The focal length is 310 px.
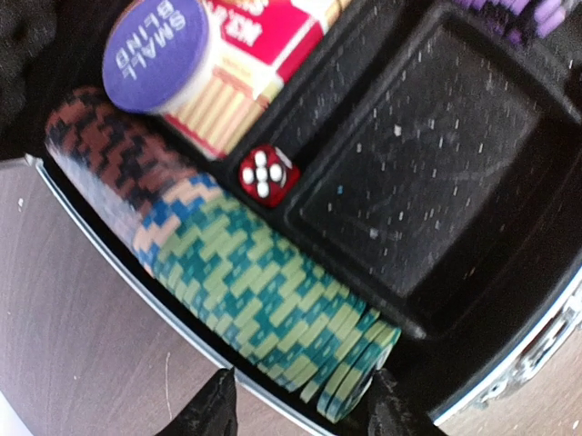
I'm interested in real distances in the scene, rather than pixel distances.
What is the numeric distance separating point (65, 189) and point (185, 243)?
80mm

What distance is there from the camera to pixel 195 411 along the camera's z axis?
0.065 metres

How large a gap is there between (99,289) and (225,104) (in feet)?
0.447

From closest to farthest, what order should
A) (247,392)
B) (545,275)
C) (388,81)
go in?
(545,275) → (388,81) → (247,392)

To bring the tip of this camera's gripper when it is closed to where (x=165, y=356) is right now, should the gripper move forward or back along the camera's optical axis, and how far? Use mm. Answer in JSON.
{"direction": "forward", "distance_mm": 55}

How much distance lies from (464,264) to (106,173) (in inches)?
5.14

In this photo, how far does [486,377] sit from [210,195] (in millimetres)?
106

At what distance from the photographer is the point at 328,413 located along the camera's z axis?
0.083 m

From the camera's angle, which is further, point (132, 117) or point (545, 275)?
point (132, 117)

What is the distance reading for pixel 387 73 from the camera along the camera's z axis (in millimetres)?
94

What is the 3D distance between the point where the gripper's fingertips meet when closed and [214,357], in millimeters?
32

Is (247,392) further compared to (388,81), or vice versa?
(247,392)

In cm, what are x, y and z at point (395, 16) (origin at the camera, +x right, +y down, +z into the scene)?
(3.7, -7.9, 9.3)

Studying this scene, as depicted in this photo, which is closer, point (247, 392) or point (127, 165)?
point (127, 165)

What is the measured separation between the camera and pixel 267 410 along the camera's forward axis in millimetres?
138

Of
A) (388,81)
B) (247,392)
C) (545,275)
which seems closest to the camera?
(545,275)

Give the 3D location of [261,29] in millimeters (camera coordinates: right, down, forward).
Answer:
(-12, -65, 86)

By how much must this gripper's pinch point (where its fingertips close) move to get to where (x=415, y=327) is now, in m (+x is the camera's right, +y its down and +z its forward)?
(0.039, -0.019, 0.003)

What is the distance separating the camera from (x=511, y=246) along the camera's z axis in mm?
92

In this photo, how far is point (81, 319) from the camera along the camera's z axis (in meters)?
0.163

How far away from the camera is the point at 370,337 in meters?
0.081

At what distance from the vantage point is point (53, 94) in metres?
0.093

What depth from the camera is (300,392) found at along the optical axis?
0.271 feet

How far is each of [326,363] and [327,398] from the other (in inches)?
0.50

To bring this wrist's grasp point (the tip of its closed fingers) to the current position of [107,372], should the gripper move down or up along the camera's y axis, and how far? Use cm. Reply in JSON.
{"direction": "down", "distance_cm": 4.7}

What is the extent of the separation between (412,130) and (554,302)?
0.076 m

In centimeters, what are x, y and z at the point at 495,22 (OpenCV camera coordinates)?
(6.6, -6.9, 7.2)
